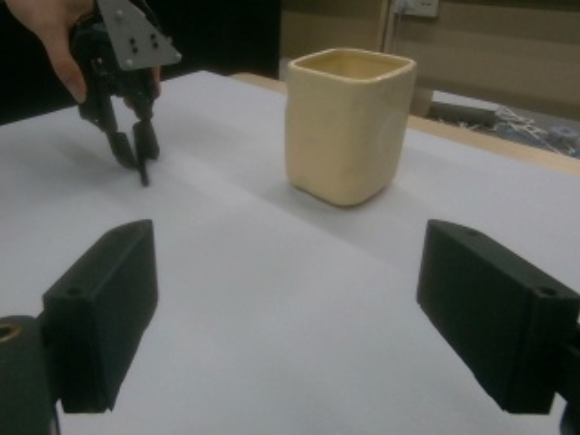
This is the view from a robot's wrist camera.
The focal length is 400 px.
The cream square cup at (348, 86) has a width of 9.7 cm.
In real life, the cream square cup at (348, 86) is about 13.7 cm long.
